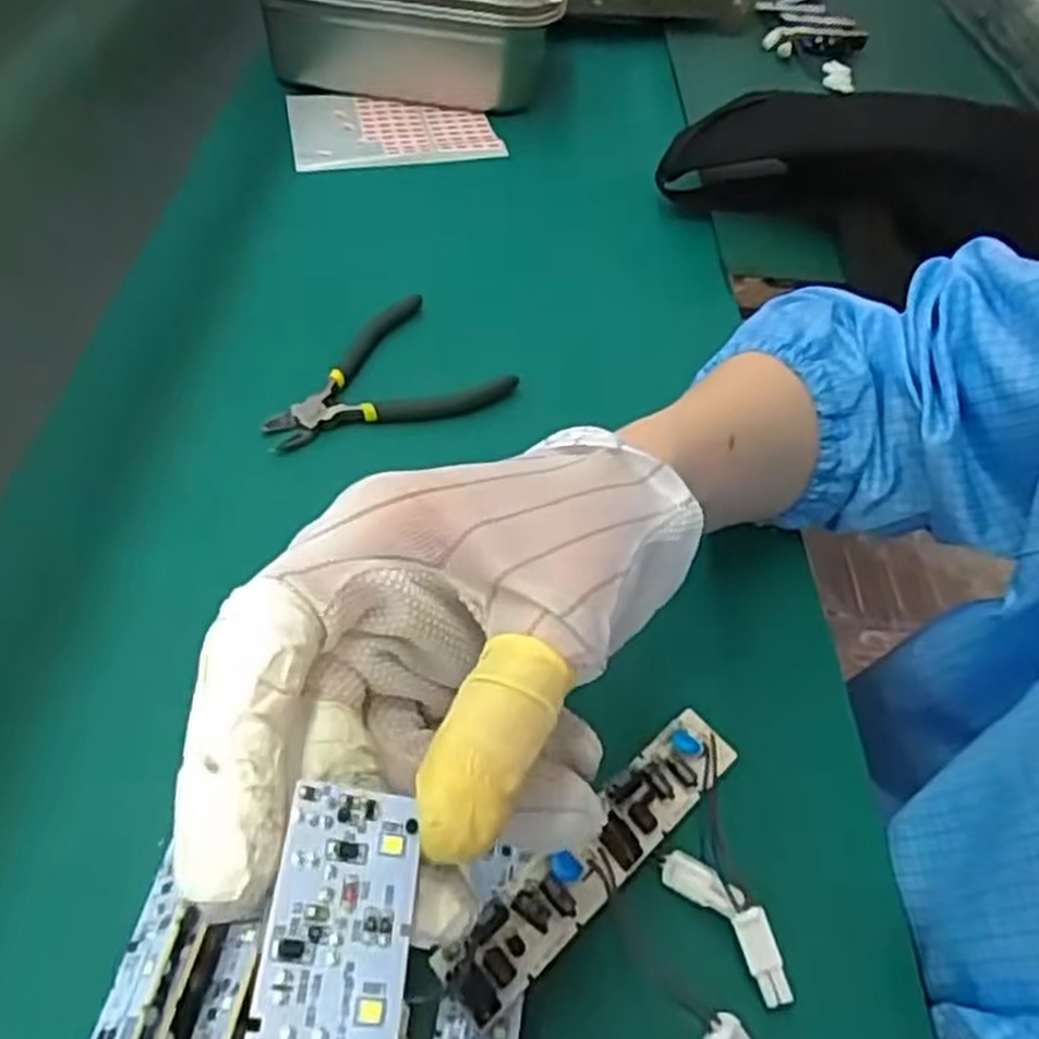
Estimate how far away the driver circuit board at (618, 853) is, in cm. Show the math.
Edges: (712, 728), (455, 1001)
True size ≈ 12.6 cm
Apparent size = √((712 − 455)² + (1001 − 728)²) = 375 px
Focal length ≈ 830 px
Depth = focal length × true size ÷ apparent size = 830 × 12.6 ÷ 375 = 27.9 cm
